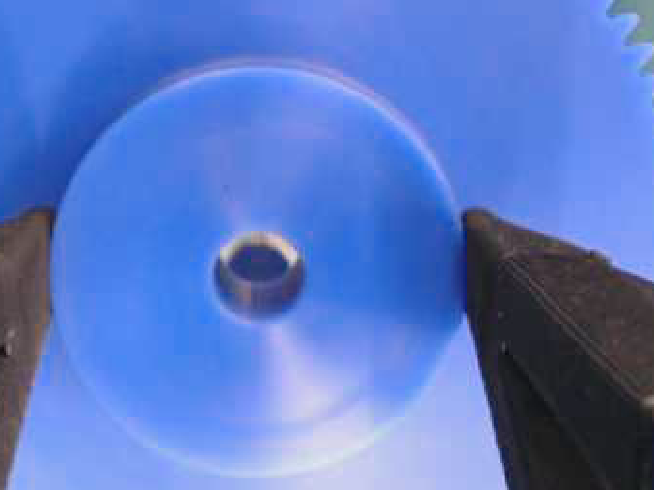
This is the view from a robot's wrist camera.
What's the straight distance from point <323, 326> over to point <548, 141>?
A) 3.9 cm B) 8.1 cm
A
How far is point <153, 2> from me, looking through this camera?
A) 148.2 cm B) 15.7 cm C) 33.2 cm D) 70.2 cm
B
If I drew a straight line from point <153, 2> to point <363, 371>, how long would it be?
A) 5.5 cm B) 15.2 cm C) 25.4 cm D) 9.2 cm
A
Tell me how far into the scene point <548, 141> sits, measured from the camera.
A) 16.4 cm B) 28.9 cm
A
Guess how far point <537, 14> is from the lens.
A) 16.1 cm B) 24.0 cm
A
